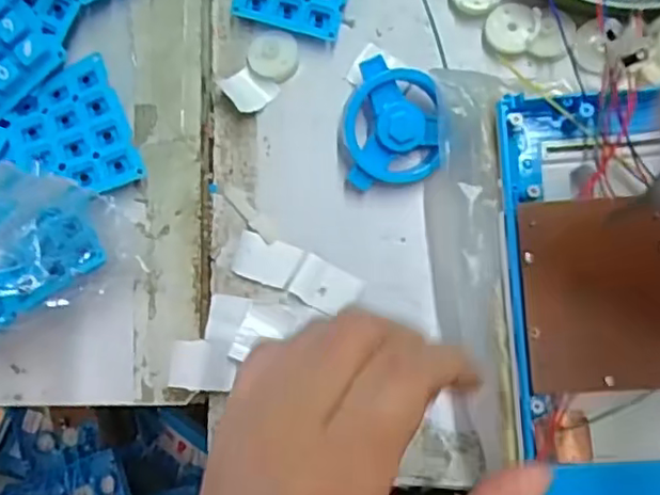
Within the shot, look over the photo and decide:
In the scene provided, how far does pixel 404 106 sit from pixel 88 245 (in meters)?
0.145

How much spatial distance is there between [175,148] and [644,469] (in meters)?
0.233

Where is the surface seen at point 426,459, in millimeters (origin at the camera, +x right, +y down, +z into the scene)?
(42, 91, 291)

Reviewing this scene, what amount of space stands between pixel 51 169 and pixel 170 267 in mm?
65

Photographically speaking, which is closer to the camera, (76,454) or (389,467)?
(389,467)

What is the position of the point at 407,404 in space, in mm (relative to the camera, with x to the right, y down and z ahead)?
(23, 46, 199)

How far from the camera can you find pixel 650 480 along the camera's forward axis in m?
0.257

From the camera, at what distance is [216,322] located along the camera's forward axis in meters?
0.300

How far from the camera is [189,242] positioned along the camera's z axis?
29.7 cm

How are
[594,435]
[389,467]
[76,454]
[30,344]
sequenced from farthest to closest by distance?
[76,454]
[30,344]
[594,435]
[389,467]

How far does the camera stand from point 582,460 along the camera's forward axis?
254mm

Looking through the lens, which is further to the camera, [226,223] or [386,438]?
[226,223]

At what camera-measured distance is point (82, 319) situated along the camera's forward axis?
296 mm

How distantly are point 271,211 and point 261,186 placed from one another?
1.3cm

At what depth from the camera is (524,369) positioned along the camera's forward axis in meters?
0.252

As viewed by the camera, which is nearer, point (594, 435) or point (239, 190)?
point (594, 435)

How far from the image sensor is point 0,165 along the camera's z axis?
0.293 m

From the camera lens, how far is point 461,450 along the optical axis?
0.956 ft

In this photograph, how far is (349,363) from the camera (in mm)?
208

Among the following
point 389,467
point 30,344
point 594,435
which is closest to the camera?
point 389,467

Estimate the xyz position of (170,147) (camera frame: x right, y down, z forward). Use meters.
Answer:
(-0.071, -0.045, 0.302)

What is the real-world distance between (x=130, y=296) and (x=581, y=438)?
194 millimetres

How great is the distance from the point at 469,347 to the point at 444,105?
3.81 inches
